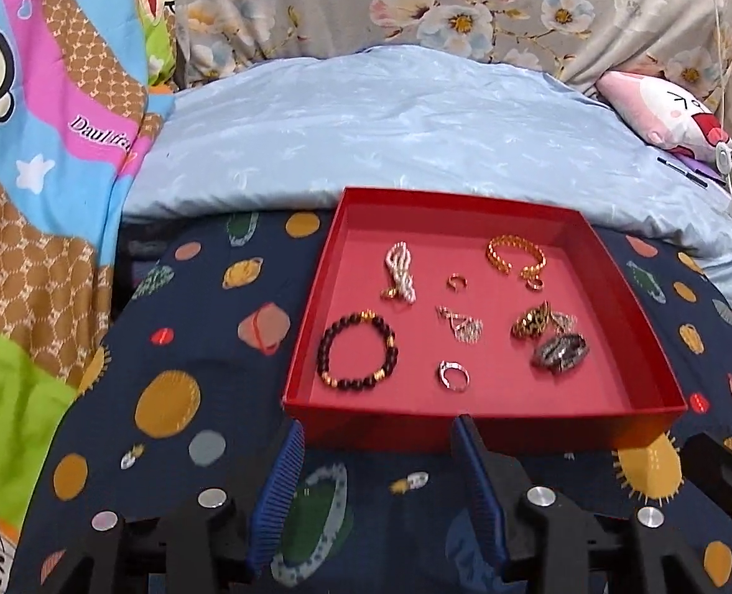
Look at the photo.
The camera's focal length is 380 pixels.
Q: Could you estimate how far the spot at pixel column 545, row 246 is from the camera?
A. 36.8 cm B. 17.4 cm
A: A
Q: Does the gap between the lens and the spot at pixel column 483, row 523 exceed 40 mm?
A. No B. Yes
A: B
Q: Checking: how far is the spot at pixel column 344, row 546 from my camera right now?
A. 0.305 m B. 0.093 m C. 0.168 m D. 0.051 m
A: C
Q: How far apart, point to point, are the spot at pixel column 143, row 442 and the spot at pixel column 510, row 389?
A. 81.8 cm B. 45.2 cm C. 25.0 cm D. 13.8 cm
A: C
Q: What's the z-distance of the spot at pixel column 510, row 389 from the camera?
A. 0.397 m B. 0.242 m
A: B
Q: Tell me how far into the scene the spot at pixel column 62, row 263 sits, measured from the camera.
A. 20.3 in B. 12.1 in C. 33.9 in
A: B
